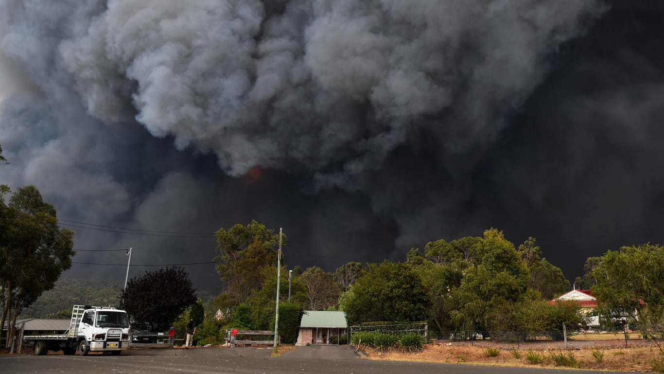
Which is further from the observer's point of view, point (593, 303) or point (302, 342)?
point (593, 303)

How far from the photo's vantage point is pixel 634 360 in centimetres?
1700

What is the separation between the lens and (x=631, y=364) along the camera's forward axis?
16719 millimetres

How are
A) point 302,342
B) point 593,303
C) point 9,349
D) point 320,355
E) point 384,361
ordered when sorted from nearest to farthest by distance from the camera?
point 384,361 < point 320,355 < point 9,349 < point 302,342 < point 593,303

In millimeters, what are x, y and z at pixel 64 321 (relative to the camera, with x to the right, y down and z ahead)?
(-37600, 18886, 57531)

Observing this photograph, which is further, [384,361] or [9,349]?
[9,349]

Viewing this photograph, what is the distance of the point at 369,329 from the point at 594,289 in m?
19.1

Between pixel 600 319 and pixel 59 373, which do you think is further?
pixel 600 319

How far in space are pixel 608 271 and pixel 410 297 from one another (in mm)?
15722

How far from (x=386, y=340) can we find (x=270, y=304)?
26.3m

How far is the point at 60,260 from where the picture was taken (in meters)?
31.5

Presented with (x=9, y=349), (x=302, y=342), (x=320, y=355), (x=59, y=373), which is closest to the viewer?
(x=59, y=373)

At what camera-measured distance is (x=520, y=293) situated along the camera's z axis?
126ft

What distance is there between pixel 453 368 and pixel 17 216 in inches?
1206

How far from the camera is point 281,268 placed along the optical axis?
191 ft

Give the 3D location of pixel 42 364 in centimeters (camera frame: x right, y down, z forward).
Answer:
(-1131, 692, 1595)

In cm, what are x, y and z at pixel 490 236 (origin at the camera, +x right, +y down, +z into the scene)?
(1835, 568, 4725)

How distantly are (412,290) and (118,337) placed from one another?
23139mm

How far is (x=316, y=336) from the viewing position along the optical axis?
181ft

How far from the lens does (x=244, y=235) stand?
71250 millimetres

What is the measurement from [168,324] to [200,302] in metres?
8.04

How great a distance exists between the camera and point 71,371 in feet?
42.1

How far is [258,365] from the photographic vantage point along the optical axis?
1628 cm
